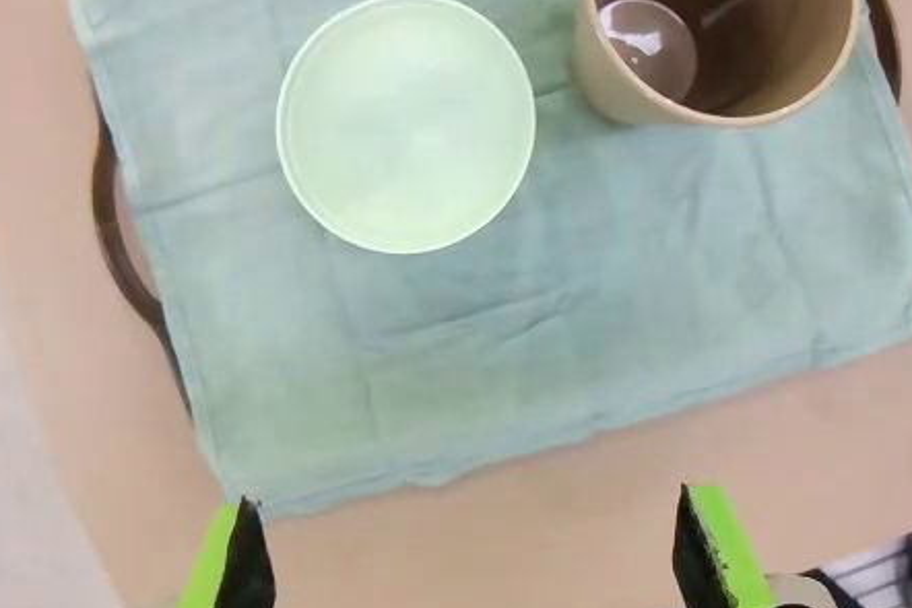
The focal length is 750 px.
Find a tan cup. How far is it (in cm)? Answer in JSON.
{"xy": [719, 5], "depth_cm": 31.8}
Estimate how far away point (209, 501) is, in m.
0.41
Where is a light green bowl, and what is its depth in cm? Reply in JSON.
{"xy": [407, 97], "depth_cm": 34.7}
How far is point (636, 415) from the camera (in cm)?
39.6
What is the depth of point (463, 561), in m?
0.41
